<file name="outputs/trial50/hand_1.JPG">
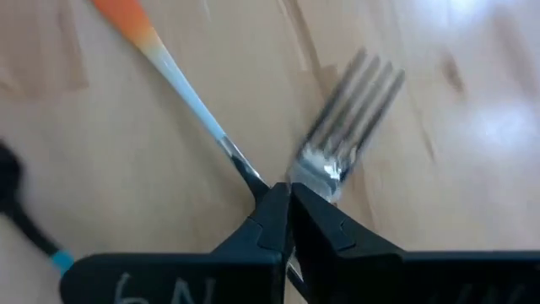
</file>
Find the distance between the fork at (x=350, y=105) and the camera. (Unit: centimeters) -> 13.1 centimetres
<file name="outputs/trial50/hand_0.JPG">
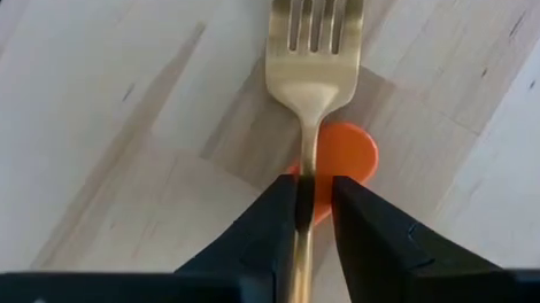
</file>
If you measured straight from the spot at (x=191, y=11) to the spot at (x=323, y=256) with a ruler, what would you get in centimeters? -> 8.1 centimetres
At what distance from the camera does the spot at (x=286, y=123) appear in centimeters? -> 10.8 centimetres
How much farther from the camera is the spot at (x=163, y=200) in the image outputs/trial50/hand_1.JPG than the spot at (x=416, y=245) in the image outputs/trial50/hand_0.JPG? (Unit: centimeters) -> 4.7 centimetres
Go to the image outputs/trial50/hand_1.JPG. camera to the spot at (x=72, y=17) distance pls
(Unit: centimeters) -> 12.2 centimetres
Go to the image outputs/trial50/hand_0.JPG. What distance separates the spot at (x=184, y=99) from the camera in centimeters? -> 10.7 centimetres
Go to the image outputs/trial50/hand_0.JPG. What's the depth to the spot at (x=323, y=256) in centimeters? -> 11.5 centimetres
